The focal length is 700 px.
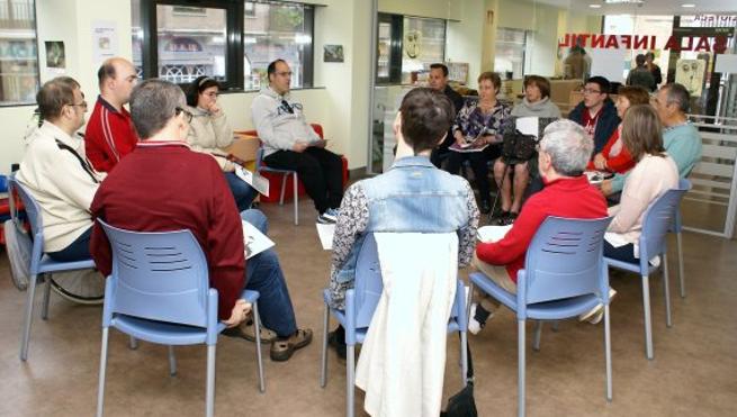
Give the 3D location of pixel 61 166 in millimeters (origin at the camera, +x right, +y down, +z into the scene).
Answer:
(-1363, -185, 3094)

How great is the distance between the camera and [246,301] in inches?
104

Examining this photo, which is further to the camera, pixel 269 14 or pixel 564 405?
pixel 269 14

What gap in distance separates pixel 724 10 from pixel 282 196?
3950 mm

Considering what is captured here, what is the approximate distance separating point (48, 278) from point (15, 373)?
590mm

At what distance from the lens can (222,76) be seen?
6.23 metres

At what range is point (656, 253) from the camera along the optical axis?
3.49 meters

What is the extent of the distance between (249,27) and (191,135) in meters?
1.88

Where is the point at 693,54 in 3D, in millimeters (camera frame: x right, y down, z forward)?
(2703, -1282, 5797)

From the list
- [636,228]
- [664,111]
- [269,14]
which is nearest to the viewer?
[636,228]

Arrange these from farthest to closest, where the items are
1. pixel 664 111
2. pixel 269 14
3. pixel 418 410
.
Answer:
pixel 269 14 > pixel 664 111 > pixel 418 410

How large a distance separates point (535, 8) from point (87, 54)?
412 centimetres

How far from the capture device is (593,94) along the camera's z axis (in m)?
5.55

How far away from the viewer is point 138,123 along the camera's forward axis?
2.38 m

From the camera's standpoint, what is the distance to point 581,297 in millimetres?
2938

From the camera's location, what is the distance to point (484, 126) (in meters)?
6.11

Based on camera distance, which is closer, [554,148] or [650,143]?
[554,148]

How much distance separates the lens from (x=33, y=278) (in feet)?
10.2

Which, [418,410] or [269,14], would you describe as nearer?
[418,410]

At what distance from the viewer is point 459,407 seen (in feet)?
8.17

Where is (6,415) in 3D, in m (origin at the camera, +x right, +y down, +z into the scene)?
(-1.40, 0.80, 2.69)

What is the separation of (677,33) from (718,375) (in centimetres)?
356

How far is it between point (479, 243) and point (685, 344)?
140 cm
